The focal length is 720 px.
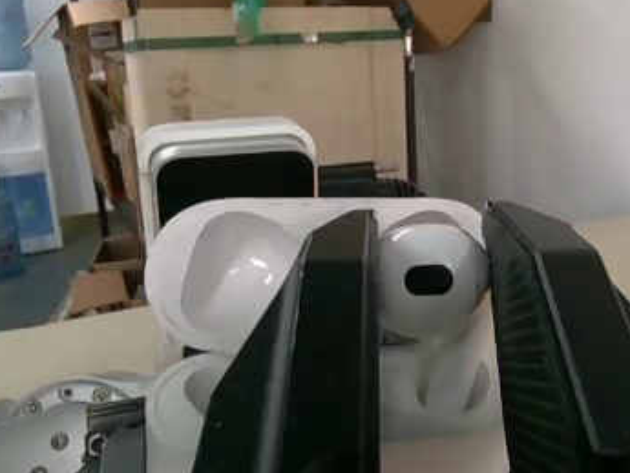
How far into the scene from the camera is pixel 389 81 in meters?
1.24

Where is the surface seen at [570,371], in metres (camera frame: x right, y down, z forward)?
(0.023, 0.012, 0.063)

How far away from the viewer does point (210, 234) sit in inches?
5.26

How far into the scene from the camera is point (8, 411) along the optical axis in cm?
25.9

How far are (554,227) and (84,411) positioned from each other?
208mm

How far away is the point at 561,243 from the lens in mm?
76

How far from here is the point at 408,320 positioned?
0.303ft

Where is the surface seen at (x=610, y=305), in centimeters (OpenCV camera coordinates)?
(2.9, 0.7, 6.8)

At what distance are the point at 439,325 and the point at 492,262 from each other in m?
0.01

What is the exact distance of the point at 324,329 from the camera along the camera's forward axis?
0.07m

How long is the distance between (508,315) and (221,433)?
0.04 metres

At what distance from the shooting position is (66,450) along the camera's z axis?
246mm

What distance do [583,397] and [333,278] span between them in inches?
1.05

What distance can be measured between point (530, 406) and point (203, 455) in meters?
0.03

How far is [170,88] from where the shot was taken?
1.15m

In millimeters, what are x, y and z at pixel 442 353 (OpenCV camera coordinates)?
(17, 16, 98)

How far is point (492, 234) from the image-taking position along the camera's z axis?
90mm

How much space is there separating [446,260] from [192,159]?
0.10 meters
